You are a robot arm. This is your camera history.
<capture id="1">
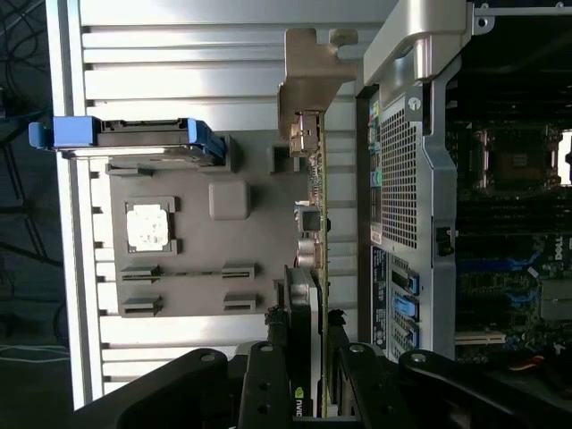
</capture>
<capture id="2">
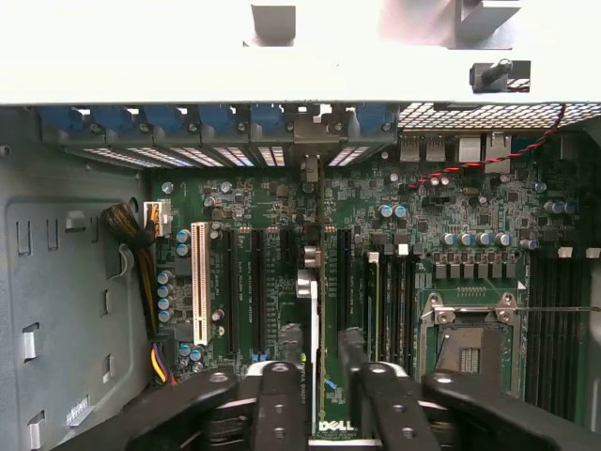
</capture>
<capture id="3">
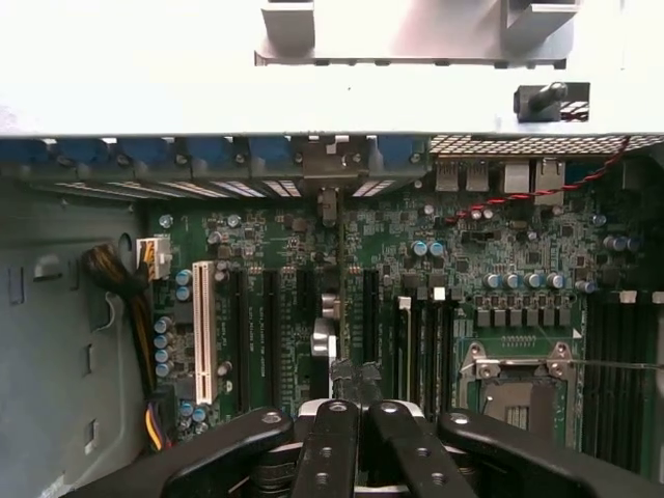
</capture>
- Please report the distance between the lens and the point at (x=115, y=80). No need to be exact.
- Looks like 10 cm.
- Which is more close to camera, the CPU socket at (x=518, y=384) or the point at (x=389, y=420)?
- The nearer one is the point at (x=389, y=420).
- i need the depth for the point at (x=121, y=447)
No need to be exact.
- I'd say 23 cm.
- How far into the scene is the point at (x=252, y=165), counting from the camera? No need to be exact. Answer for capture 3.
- Roughly 14 cm from the viewpoint.
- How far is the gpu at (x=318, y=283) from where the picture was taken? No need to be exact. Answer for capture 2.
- About 21 cm.
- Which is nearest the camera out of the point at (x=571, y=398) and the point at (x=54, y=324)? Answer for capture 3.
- That would be the point at (x=54, y=324).
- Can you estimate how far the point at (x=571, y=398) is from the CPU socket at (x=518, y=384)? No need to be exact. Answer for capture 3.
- Roughly 4 cm in a straight line.
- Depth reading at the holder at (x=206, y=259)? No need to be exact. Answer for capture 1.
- 40 cm or so.
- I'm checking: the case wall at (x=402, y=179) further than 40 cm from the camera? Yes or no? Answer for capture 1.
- no
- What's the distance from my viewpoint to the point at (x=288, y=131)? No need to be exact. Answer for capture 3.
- Close to 10 cm.
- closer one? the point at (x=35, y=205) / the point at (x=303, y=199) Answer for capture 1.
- The point at (x=303, y=199) is closest.
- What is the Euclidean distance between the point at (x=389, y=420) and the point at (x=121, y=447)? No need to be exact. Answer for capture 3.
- Estimated: 19 cm.
